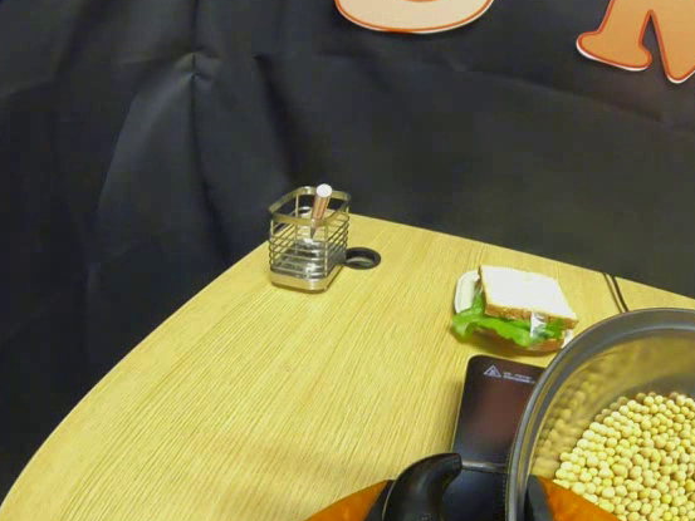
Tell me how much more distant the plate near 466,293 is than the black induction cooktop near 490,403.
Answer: 20.4 cm
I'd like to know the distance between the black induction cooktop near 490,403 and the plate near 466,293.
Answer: 22.2 cm
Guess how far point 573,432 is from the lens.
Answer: 15.5 cm
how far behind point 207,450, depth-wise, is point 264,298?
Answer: 19.1 cm
